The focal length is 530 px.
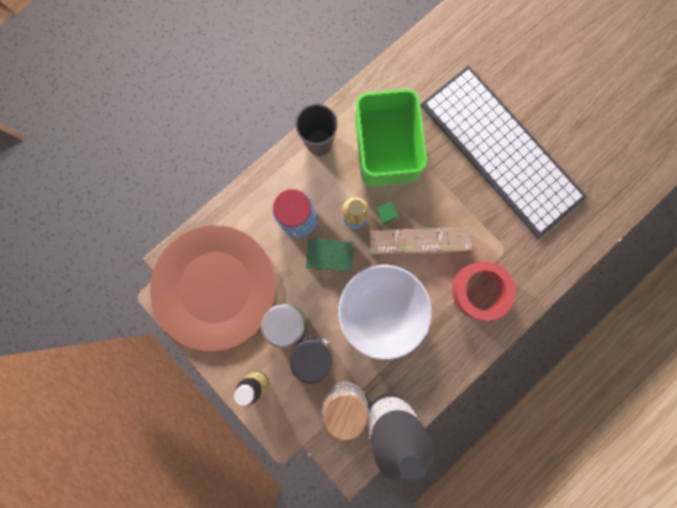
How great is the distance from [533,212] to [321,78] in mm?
1017

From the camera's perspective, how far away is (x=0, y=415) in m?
0.857

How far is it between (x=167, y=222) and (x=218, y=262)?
78.9cm

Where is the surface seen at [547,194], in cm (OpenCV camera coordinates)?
(41.3, -11.7, 104.2)

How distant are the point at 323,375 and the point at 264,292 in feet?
0.682

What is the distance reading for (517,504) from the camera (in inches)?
48.27

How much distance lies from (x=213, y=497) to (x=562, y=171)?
1.048 meters

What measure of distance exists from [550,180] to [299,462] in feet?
3.764

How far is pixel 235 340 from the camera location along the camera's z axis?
1019 millimetres

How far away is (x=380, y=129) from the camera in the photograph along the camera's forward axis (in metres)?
1.071

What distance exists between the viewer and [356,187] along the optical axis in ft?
3.487

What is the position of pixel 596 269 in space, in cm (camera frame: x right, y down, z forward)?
(84.0, 4.9, 173.0)

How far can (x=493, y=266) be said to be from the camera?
3.274 ft

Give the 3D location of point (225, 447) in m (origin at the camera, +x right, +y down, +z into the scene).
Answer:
(-0.319, 0.544, 1.537)

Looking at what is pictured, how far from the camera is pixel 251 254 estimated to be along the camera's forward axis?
40.90 inches

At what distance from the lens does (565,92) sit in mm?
1079

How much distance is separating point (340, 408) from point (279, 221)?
329 mm

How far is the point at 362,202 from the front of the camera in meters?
0.944
